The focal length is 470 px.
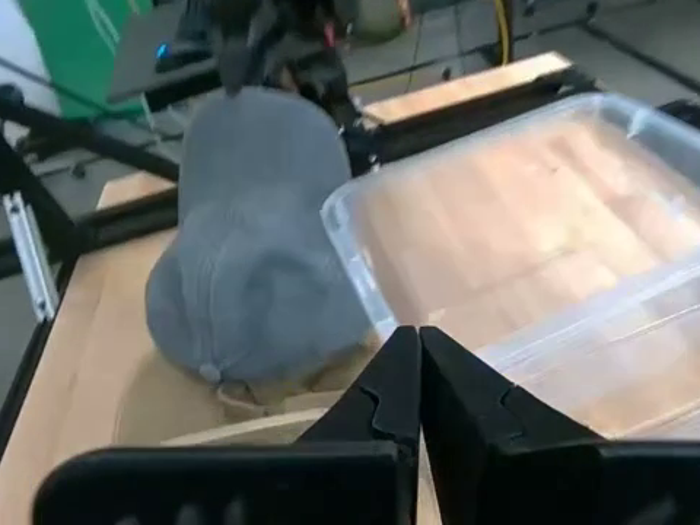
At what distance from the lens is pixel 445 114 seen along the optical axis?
0.677 metres

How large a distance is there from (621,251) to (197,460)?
0.486 m

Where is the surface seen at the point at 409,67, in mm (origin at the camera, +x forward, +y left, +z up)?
(2953, -377, 1226)

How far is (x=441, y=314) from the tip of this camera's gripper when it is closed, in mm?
337

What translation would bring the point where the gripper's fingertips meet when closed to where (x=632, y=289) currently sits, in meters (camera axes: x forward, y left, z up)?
(0.122, -0.126, 0.005)

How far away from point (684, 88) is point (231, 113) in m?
2.590

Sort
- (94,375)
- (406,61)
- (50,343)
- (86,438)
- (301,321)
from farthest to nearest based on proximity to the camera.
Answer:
1. (406,61)
2. (50,343)
3. (94,375)
4. (86,438)
5. (301,321)

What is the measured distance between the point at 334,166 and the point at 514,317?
0.673ft

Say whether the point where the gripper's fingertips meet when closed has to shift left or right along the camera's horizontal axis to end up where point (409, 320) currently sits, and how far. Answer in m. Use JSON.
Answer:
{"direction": "right", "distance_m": 0.039}

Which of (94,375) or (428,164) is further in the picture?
(428,164)

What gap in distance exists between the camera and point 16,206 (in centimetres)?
58.4

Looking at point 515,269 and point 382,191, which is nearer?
point 515,269

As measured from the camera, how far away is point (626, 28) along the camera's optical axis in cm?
276.6

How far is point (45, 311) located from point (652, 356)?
0.638 metres

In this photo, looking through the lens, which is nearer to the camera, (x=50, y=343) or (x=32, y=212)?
(x=50, y=343)

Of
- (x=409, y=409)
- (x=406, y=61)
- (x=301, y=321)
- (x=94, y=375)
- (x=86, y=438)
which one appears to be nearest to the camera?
(x=409, y=409)

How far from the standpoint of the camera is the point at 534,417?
0.204 feet

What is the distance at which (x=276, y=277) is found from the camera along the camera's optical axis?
0.351 metres

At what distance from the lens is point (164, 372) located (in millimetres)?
468

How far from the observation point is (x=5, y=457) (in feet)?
1.447

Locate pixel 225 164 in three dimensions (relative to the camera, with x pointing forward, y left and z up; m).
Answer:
(0.373, 0.096, 0.076)

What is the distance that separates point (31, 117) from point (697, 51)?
3032mm

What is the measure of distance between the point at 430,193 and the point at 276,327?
292mm

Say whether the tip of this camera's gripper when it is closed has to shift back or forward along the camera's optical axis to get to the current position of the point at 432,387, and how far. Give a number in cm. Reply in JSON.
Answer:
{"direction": "back", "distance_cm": 2.5}

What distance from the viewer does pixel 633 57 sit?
8.165 ft

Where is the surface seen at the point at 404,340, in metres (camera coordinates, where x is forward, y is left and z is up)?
(0.094, -0.011, -0.016)

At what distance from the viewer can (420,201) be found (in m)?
0.562
